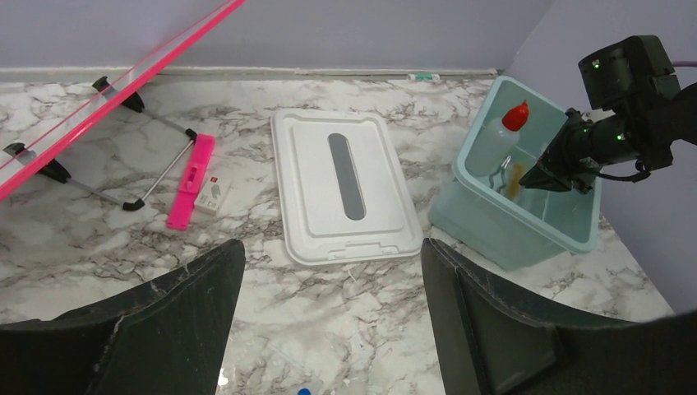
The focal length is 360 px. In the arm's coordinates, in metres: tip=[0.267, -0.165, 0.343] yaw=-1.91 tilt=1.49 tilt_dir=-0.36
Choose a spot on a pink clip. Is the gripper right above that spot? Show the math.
Pink clip: pixel (191, 182)
Spot straight below the gripper: (265, 375)
Offset right in the picture ≈ -0.135 m
Offset up in the picture ≈ 0.238 m
Picture right, in the arm's axes = (cos(yaw), sin(yaw)) = (cos(-1.91), sin(-1.91)) = (-0.333, -0.943)
Picture up, in the arm's axes = (-sin(yaw), cos(yaw)) = (0.943, -0.333)
Move = offset right × picture right + offset up × picture up = -0.135 × (-0.333, -0.943) + 0.238 × (0.943, -0.333) = (0.269, 0.048) m
New position = tip + move = (0.267, -0.165) + (0.269, 0.048) = (0.536, -0.117) m
Length of the move = √(0.269² + 0.048²) = 0.273 m
Lined up (within 0.02 m)? 0.273 ≥ 0.02, so no
